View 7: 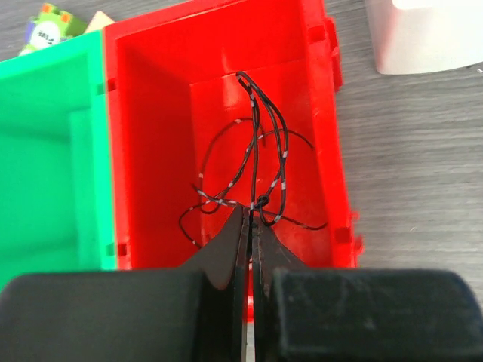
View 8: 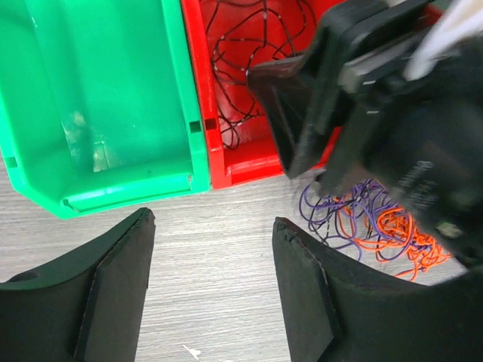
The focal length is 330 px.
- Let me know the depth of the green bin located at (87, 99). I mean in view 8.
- The camera sees the green bin located at (87, 99) at a depth of 0.254 m.
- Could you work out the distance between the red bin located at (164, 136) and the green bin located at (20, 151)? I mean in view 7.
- The straight-line distance between the red bin located at (164, 136) and the green bin located at (20, 151) is 0.120 m.
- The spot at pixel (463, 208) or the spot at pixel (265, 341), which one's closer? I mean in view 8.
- When the spot at pixel (265, 341) and the spot at pixel (463, 208) are compared by distance to the camera, the closer is the spot at pixel (463, 208).
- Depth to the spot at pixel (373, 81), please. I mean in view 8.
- The distance from the camera to the spot at pixel (373, 81) is 0.110 m.
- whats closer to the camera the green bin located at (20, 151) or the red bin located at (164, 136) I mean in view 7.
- Measured from the camera, the closer of the green bin located at (20, 151) and the red bin located at (164, 136) is the red bin.
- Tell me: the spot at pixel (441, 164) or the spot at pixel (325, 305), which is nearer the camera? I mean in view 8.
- Between the spot at pixel (441, 164) and the spot at pixel (325, 305), the one more in the foreground is the spot at pixel (325, 305).
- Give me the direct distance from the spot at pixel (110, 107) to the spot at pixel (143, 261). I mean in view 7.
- Taking depth into account, the spot at pixel (110, 107) and the spot at pixel (143, 261) are 0.086 m apart.
